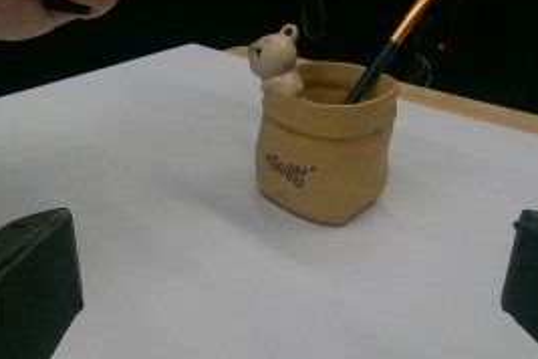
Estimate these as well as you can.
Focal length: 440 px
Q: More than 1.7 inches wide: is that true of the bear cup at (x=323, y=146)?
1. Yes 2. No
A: 1
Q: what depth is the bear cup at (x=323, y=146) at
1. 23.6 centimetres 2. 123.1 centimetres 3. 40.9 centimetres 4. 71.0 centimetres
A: 1
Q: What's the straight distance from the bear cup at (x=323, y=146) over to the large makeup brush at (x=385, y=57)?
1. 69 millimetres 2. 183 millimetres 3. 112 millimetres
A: 1
